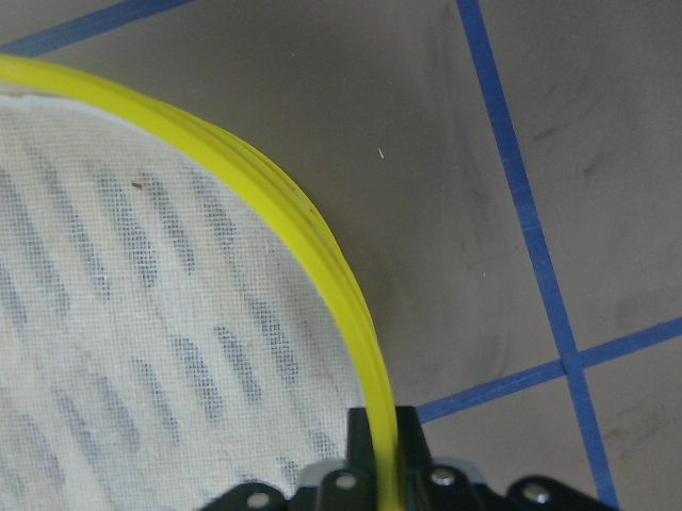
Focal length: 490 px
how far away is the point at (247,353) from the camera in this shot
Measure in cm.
16.9 centimeters
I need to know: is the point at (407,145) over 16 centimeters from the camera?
Yes
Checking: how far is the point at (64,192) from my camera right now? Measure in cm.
15.9 centimeters
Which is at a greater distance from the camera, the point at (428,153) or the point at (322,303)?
The point at (428,153)
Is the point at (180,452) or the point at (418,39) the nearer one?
The point at (180,452)
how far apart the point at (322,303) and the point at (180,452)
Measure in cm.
7.3 centimeters
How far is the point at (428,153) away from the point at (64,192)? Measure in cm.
16.0 centimeters
